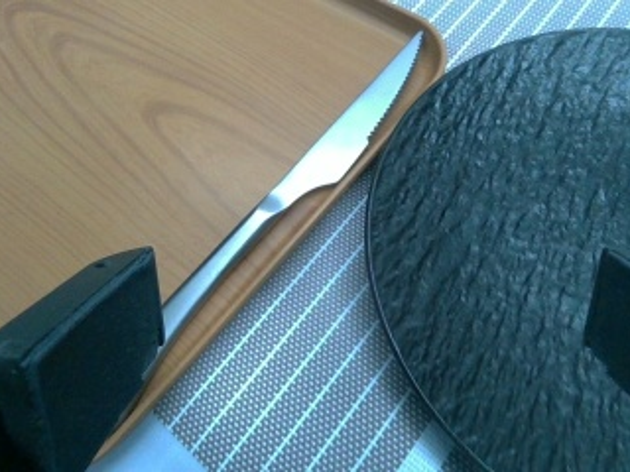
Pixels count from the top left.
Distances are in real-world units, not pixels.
The direct distance between pixel (247, 354) and pixel (501, 193) works out to 124 millimeters.
The camera is separated from pixel (211, 223) by 197 millimeters.
The distance from the camera to pixel (199, 40) is 245 millimeters.
As for pixel (501, 193) and pixel (79, 118), the farther away is pixel (79, 118).
